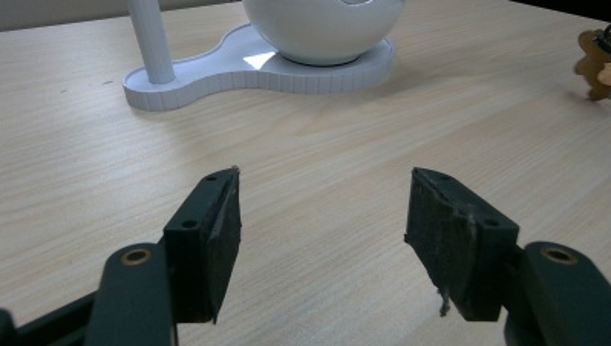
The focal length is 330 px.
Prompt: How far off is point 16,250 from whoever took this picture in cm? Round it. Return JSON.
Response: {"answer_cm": 15}

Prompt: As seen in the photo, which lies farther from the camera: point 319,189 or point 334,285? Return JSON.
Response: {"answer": "point 319,189"}

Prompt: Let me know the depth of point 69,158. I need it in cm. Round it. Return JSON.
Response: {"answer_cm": 20}

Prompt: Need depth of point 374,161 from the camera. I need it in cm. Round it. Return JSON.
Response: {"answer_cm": 21}

